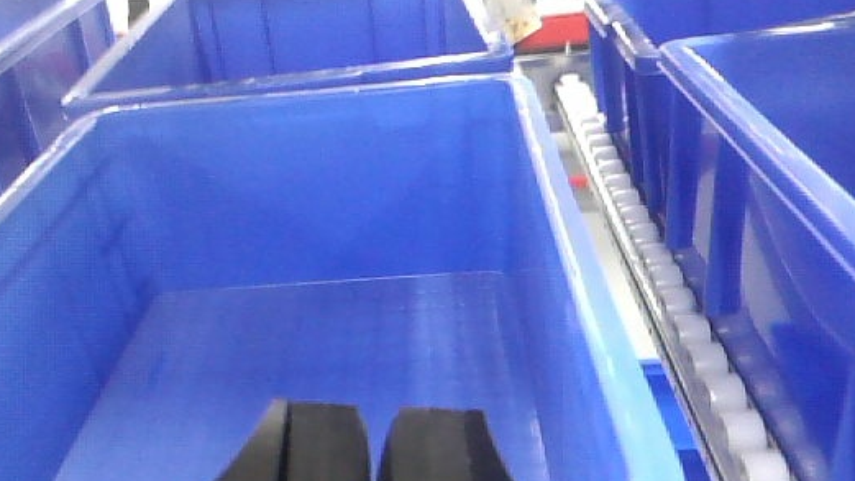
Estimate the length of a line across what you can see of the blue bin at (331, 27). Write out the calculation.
Actual span ~ 34.0 cm
Edge pixels: (110, 51), (484, 12)
Span in the image = sqrt((484 - 110)**2 + (51 - 12)**2) = 376 px
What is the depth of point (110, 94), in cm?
68.3
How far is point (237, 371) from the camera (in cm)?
56.8
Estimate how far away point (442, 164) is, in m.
0.60
